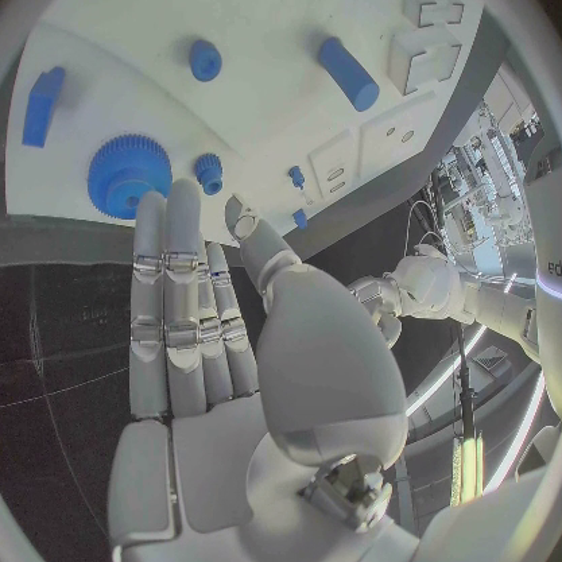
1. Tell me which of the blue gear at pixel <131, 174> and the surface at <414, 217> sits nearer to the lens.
blue gear at pixel <131, 174>
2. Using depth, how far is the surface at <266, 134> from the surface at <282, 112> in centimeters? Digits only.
1.9
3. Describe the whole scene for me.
A pale robot hand with jointed fingers reaches toward a white work surface holding several blue parts, including gears and a cylinder. Another robot hand and arm can be seen to the right. Behind them are a dark floor, bright strips of light and some cluttered equipment.
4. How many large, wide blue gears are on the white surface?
There is one large, wide blue gear.
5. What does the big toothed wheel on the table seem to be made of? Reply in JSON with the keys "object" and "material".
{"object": "big toothed wheel", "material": "plastic"}
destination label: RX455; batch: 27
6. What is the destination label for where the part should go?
RX455
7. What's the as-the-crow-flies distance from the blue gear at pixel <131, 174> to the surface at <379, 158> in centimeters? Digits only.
29.6
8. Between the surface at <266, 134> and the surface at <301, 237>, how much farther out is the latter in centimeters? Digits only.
32.3
